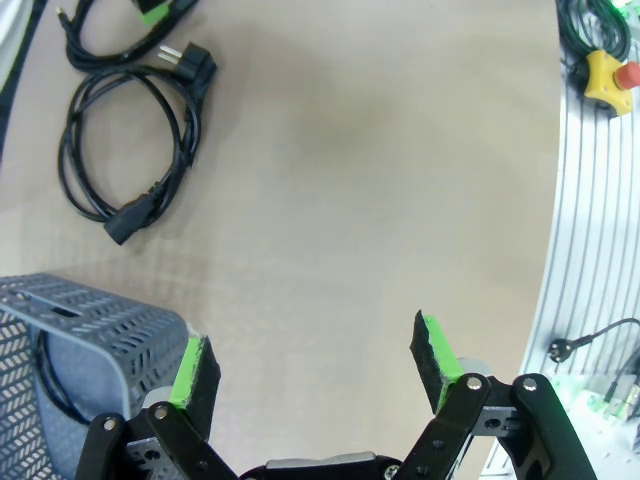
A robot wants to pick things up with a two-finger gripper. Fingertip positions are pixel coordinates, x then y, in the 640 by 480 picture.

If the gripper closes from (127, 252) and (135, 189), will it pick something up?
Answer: Yes

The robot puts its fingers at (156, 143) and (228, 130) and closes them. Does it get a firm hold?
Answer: Yes

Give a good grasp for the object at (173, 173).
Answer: [[150, 113], [180, 48]]

